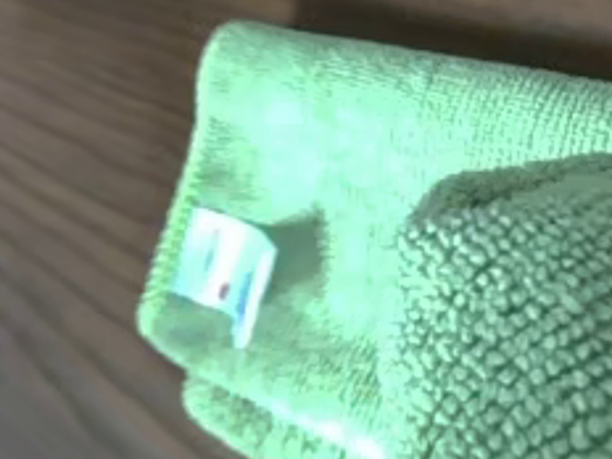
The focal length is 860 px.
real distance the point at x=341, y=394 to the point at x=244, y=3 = 10 cm.
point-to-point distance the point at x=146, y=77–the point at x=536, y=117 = 14 cm.
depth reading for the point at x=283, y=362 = 19 cm.
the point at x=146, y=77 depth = 25 cm.
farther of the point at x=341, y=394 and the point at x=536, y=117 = The point at x=341, y=394.
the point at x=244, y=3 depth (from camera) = 22 cm.
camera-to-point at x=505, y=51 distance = 17 cm.
